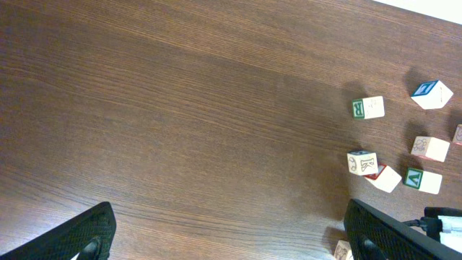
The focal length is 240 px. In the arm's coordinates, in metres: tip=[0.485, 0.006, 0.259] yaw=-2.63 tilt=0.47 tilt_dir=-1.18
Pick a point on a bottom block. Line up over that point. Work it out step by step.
Bottom block: pixel (424, 180)
Going straight down, the gripper lands at: (220, 153)
Offset right in the picture ≈ 0.307 m
Offset up in the picture ≈ -0.037 m
Picture right, in the arm's axes = (cos(yaw), sin(yaw)) = (cos(-2.63), sin(-2.63)) = (-0.872, -0.490)
Picture up, in the arm's axes = (-sin(yaw), cos(yaw)) = (0.490, -0.872)
Move = offset right × picture right + offset up × picture up = 0.307 × (-0.872, -0.490) + (-0.037) × (0.490, -0.872) = (-0.286, -0.118) m
Target = tip + move = (0.485, 0.006) + (-0.286, -0.118) = (0.199, -0.112) m
Distance to move = √((-0.286)² + (-0.118)²) = 0.309 m
Already lined up (within 0.02 m)? 0.309 ≥ 0.02, so no
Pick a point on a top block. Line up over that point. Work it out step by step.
Top block: pixel (432, 94)
Going straight down, the gripper lands at: (220, 153)
Offset right in the picture ≈ 0.313 m
Offset up in the picture ≈ 0.092 m
Picture right, in the arm's axes = (cos(yaw), sin(yaw)) = (cos(-2.63), sin(-2.63)) = (-0.872, -0.490)
Picture up, in the arm's axes = (-sin(yaw), cos(yaw)) = (0.490, -0.872)
Move = offset right × picture right + offset up × picture up = 0.313 × (-0.872, -0.490) + 0.092 × (0.490, -0.872) = (-0.228, -0.234) m
Target = tip + move = (0.485, 0.006) + (-0.228, -0.234) = (0.257, -0.228) m
Distance to move = √((-0.228)² + (-0.234)²) = 0.327 m
Already lined up (within 0.02 m)? 0.327 ≥ 0.02, so no
